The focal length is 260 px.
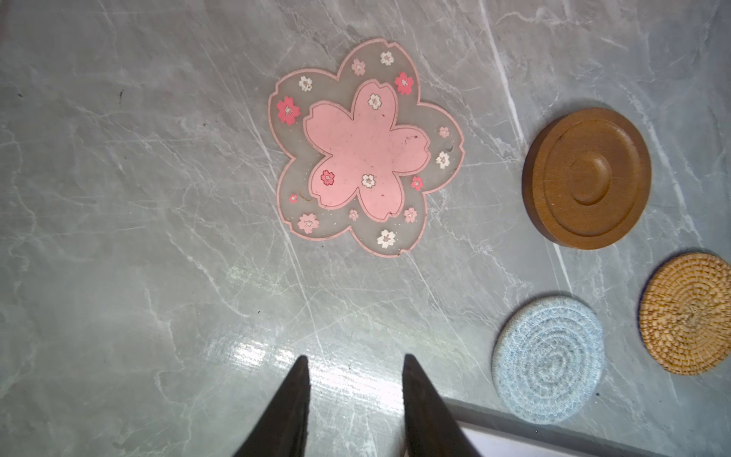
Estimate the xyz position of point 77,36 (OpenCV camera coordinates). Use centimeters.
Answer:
(-19.3, -12.2, 17.7)

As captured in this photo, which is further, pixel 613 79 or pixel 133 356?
pixel 613 79

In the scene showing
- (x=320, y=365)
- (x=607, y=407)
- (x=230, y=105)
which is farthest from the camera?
(x=607, y=407)

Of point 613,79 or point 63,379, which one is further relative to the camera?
point 613,79

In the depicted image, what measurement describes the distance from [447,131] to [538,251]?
127 millimetres

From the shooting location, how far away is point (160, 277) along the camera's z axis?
0.193 m

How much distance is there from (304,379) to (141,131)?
205 millimetres

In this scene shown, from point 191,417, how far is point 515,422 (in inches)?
10.96

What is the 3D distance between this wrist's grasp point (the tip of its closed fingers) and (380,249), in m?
0.120

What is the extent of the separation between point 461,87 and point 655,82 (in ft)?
0.587

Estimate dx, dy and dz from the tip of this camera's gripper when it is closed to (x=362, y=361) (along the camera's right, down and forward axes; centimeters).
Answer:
(0.5, 5.6, 12.0)

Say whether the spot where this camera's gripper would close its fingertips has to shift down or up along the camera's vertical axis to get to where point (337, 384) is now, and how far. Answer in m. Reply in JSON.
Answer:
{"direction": "down", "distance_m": 0.074}

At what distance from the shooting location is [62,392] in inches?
7.56

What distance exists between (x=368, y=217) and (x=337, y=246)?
33 millimetres

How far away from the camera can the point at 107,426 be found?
197mm

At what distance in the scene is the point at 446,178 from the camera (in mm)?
209

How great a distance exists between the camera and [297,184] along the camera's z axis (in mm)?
197

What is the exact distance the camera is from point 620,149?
216mm

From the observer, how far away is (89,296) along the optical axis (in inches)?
7.45

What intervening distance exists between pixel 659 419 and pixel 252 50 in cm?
47.7

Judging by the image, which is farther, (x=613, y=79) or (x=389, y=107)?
(x=613, y=79)

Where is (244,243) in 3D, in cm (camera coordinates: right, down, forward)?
(-8.6, 1.4, 19.7)

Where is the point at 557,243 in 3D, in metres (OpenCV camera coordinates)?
(0.173, 0.016, 0.221)

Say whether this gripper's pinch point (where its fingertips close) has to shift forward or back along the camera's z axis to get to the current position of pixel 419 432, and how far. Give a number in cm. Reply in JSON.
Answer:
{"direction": "back", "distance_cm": 2.3}

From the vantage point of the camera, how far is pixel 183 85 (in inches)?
7.31

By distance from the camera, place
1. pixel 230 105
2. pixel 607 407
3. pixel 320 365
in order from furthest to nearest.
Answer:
1. pixel 607 407
2. pixel 320 365
3. pixel 230 105

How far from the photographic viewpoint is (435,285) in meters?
0.215
